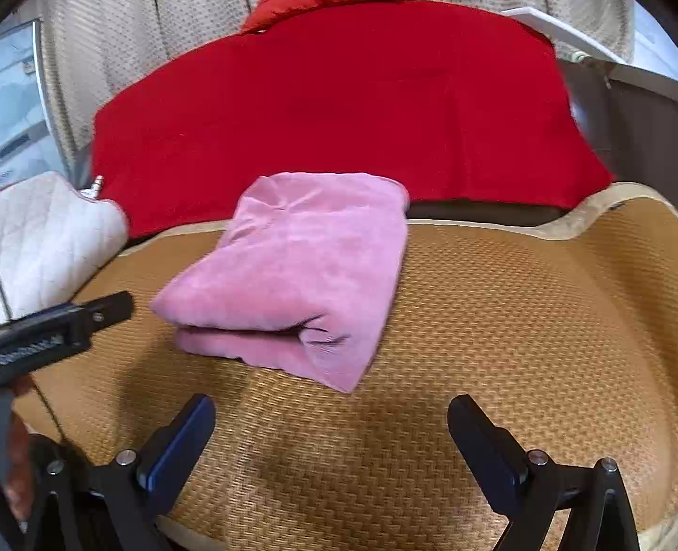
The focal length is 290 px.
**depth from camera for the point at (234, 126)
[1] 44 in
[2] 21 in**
[2] 21 in

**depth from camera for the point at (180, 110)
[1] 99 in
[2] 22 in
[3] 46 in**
[2] 22 in

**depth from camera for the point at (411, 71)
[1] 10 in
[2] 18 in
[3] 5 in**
[2] 18 in

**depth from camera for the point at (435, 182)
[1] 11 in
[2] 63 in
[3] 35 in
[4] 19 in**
[4] 19 in

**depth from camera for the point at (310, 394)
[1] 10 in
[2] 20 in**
[1] 10 in

